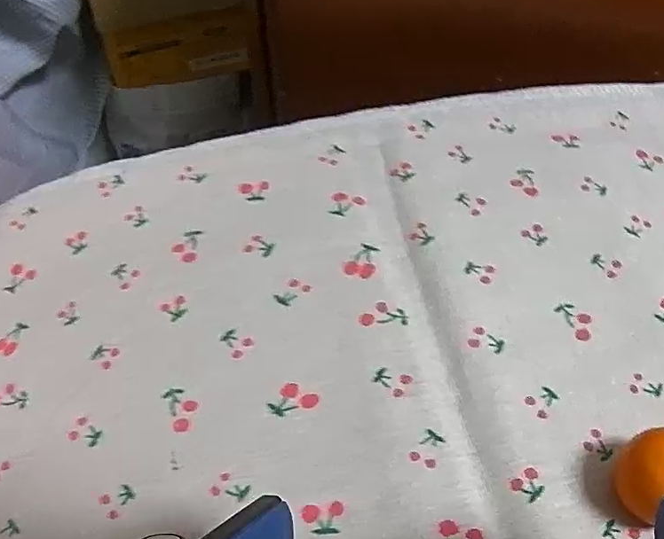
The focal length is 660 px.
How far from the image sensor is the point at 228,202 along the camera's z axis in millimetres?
300

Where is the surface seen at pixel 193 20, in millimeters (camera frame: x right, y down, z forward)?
(-116, -195, 492)

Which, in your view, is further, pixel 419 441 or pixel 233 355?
pixel 233 355

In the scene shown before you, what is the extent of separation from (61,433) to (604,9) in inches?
13.88

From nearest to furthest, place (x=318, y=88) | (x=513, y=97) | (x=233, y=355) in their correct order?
1. (x=233, y=355)
2. (x=513, y=97)
3. (x=318, y=88)

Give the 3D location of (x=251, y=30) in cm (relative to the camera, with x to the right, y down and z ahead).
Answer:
(-5.1, -13.9, 37.0)

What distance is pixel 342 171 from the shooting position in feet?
1.007

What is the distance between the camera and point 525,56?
37.4 centimetres

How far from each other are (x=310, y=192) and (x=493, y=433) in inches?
5.52

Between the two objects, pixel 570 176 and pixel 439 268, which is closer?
pixel 439 268

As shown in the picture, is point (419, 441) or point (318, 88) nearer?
point (419, 441)

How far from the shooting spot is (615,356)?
0.754 feet

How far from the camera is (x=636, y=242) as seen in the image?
267mm

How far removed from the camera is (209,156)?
12.61 inches

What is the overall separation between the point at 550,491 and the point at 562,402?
3.6cm

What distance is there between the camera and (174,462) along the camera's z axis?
21.8 cm

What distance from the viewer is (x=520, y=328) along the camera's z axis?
0.793 ft

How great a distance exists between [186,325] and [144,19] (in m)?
0.327

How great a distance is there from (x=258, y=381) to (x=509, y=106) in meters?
0.198

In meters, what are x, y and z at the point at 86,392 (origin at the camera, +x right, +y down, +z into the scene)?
(-0.096, 0.044, 0.240)

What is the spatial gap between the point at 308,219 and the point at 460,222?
66 millimetres

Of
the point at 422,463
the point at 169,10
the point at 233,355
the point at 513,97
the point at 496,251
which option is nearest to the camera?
the point at 422,463

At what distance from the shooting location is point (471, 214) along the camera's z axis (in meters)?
0.283
